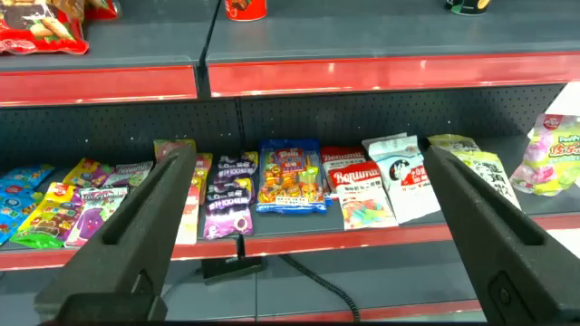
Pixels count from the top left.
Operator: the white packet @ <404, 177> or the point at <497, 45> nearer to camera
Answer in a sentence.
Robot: The nearer one is the point at <497, 45>.
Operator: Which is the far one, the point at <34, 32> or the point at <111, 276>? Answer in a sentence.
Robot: The point at <34, 32> is deeper.
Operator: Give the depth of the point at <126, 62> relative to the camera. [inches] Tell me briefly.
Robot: Close to 14.1 inches.
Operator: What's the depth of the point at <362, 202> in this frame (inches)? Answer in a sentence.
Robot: The depth is 27.2 inches.
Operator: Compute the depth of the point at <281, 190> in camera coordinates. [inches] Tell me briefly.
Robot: 27.5 inches from the camera.
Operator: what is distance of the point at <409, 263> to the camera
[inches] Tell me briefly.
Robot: Looks like 40.6 inches.
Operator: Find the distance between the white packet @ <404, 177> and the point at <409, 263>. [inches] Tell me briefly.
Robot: Approximately 18.2 inches.
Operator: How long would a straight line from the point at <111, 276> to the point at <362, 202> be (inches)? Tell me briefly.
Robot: About 26.0 inches.
